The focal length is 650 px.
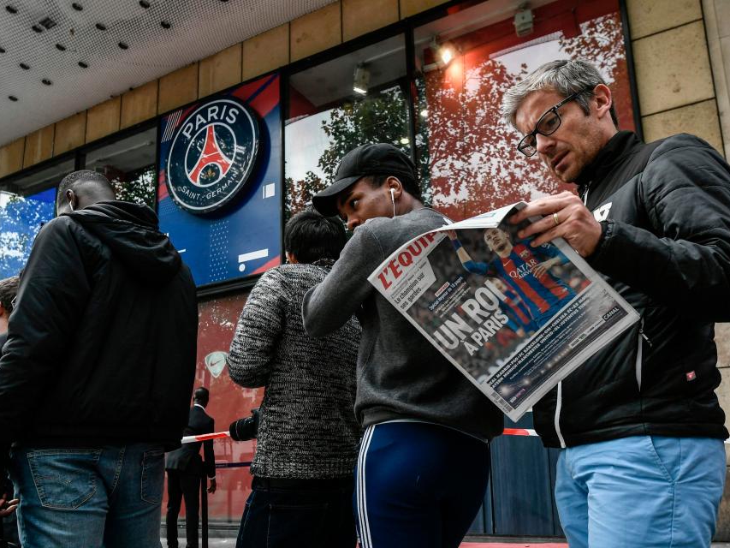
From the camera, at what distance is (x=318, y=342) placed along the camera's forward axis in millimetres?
2565

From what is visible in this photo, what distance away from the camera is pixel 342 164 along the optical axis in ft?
7.23

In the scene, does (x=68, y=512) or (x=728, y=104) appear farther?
(x=728, y=104)

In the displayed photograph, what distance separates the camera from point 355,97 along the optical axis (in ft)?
25.7

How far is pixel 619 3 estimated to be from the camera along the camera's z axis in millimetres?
6317

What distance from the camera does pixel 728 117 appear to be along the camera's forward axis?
223 inches

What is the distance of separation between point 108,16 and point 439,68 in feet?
14.1

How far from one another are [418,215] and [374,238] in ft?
0.61

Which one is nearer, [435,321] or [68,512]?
[435,321]

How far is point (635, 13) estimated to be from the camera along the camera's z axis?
20.5 ft

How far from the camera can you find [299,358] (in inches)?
98.6

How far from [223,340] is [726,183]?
7.25m

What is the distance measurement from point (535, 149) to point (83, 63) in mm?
8989

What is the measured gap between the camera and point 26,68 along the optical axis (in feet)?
30.5

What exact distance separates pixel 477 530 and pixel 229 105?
6.00m

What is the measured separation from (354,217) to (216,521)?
6.37 meters

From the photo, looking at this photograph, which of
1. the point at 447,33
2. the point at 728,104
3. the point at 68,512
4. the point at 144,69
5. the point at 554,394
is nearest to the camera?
the point at 554,394

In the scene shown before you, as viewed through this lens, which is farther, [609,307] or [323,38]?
[323,38]

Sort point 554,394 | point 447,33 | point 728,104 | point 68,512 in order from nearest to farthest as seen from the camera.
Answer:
1. point 554,394
2. point 68,512
3. point 728,104
4. point 447,33

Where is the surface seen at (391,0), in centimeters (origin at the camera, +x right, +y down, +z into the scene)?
(31, -323, 771)

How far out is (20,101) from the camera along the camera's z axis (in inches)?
398

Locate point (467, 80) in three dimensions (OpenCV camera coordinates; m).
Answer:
(1.12, -2.10, 7.13)

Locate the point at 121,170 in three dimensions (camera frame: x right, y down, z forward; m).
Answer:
(-3.68, -1.55, 9.77)
